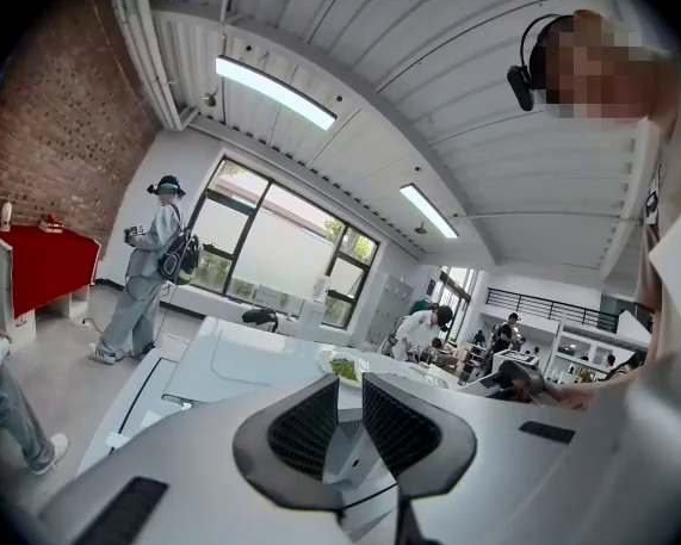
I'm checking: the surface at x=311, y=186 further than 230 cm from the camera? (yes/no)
yes
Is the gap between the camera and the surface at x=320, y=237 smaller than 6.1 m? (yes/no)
yes
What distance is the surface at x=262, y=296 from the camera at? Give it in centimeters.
269.4 cm
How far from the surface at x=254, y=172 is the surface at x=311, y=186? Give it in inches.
41.4 in
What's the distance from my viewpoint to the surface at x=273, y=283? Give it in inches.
127.0 in
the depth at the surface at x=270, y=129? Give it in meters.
2.164 m
